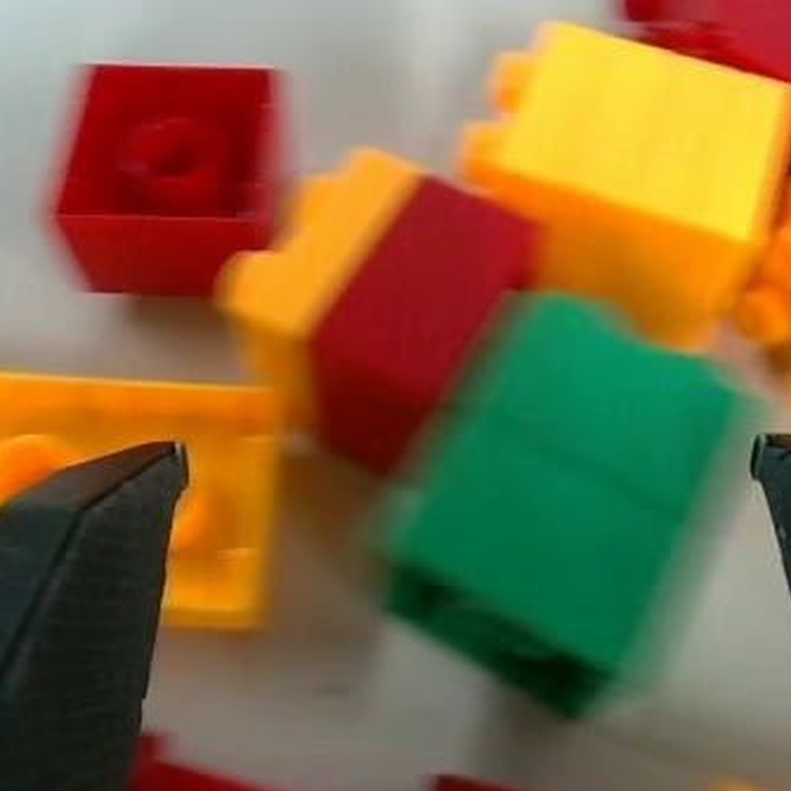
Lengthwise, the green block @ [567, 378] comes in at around 30 mm.
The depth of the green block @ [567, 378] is 109 mm.
